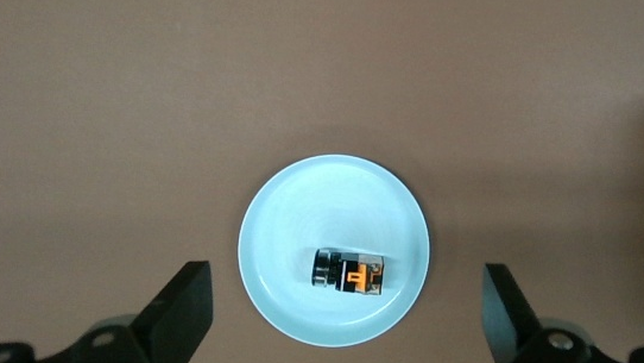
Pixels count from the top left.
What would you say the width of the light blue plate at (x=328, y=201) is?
around 0.185 m

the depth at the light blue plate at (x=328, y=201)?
around 0.463 m

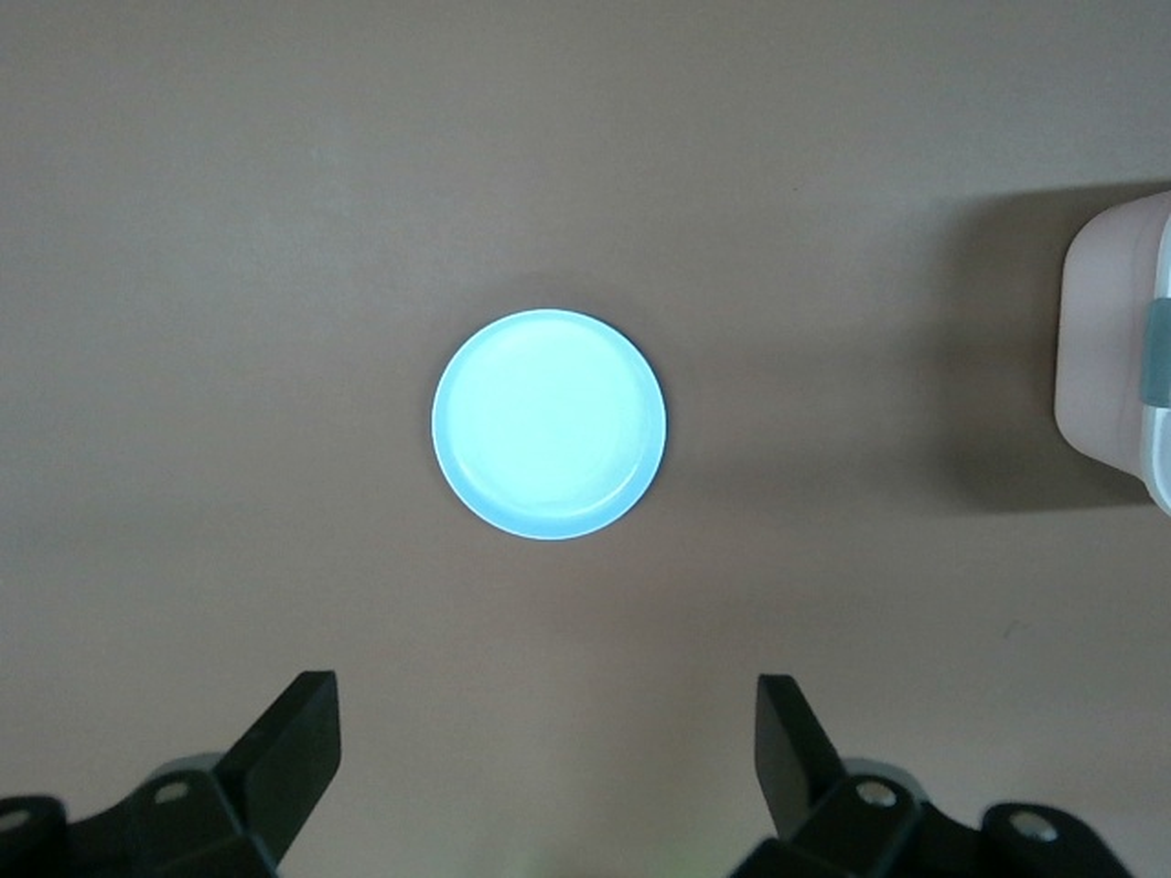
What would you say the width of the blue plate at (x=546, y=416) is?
around 0.185 m

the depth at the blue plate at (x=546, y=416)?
around 0.578 m

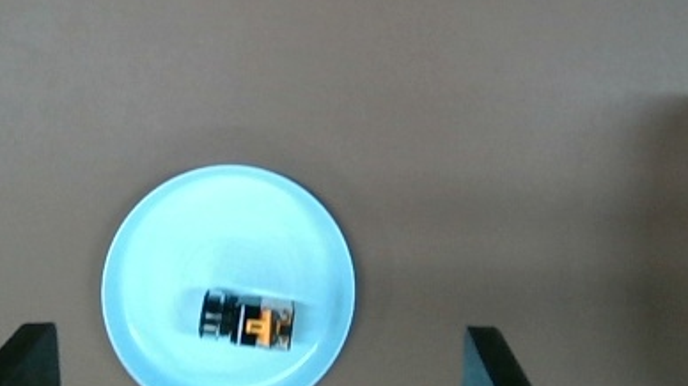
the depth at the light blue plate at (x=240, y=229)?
around 0.521 m

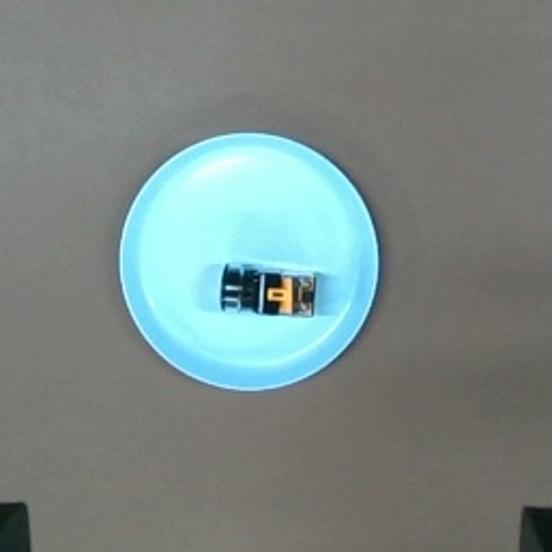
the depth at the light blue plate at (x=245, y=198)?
around 0.609 m

